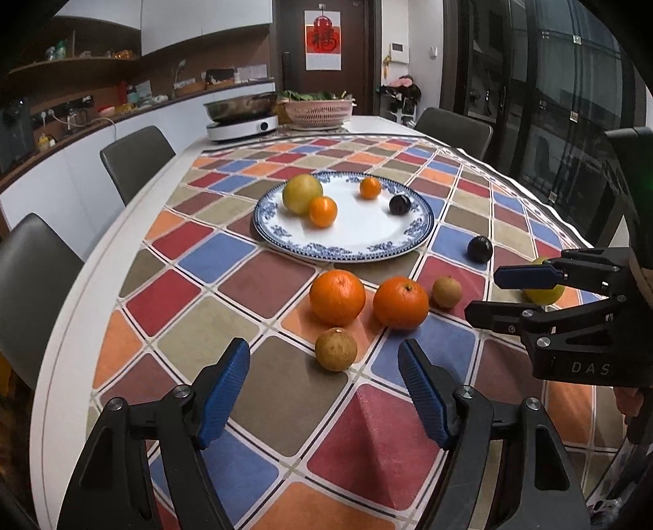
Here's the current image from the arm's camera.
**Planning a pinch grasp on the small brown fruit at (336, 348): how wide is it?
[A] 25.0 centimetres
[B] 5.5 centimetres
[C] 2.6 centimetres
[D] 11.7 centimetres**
[C] 2.6 centimetres

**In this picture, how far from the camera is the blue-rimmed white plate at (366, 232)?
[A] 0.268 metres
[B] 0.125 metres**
[A] 0.268 metres

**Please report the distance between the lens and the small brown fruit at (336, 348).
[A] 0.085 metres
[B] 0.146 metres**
[B] 0.146 metres

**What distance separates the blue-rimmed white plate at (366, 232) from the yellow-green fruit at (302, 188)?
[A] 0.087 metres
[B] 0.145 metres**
[A] 0.087 metres

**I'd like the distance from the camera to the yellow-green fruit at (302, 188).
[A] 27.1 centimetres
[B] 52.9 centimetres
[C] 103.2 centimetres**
[A] 27.1 centimetres

